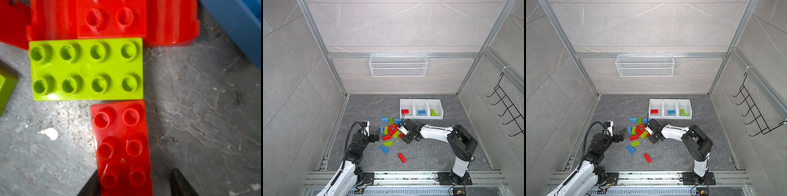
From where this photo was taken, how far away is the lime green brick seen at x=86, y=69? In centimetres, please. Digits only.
7.6

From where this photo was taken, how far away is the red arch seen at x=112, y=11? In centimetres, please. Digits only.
7.2

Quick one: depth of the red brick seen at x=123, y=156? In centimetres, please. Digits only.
7.6

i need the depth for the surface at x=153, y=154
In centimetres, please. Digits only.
9.5

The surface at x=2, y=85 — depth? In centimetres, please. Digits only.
9.2

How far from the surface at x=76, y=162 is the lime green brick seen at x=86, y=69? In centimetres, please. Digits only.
6.7

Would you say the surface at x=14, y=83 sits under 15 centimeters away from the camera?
yes

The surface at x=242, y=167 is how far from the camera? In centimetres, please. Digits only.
9.0

